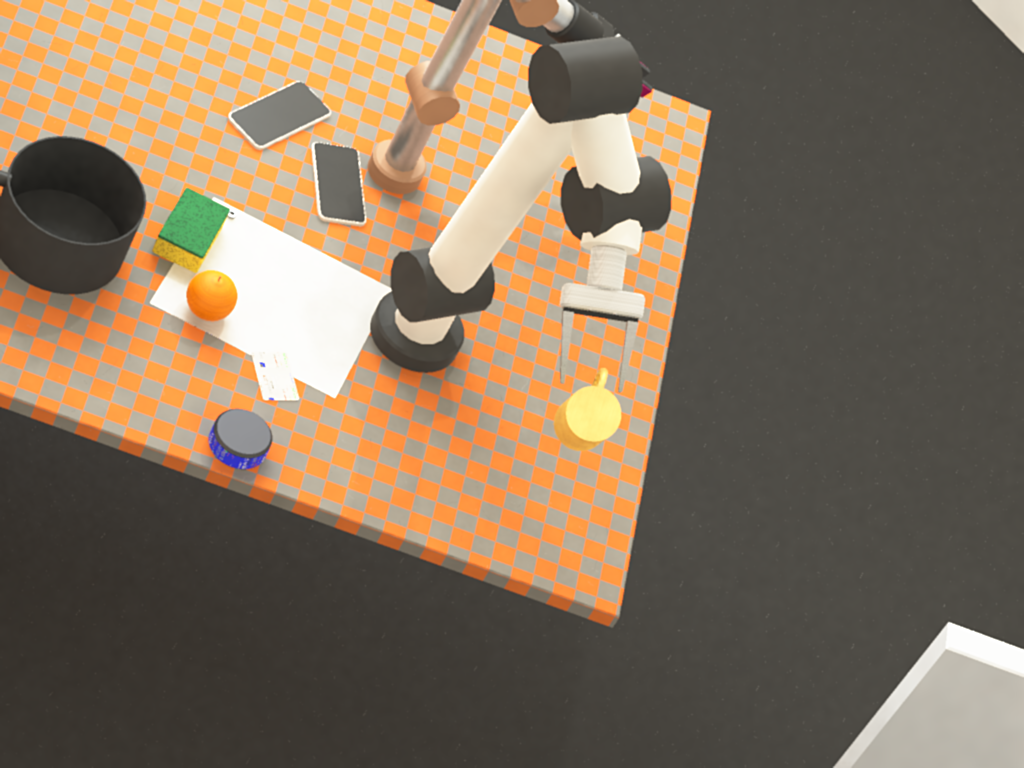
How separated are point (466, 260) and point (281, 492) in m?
0.417

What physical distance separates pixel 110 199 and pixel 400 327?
45.8 cm

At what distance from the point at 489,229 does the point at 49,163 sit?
65.8 cm

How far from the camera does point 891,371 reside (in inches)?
251.31

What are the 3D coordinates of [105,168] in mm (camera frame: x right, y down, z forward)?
(-583, -309, 4700)

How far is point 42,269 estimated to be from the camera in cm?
459.6

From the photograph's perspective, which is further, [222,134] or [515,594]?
[515,594]

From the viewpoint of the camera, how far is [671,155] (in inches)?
206.55

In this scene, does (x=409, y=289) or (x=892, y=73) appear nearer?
(x=409, y=289)

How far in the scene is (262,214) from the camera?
15.949 feet

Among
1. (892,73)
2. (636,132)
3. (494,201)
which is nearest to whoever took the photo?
(494,201)

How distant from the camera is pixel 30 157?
465.7 centimetres

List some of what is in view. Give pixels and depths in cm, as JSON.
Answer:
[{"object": "phone", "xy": [279, 115], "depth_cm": 498.7}, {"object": "pot", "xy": [68, 214], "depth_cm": 472.5}]

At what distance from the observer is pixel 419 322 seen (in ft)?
15.522

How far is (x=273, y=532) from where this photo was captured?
18.435 ft

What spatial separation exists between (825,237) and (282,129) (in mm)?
1861

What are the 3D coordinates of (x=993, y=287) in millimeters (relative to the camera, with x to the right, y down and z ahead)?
(976, -196, 6634)

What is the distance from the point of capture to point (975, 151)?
687.5cm
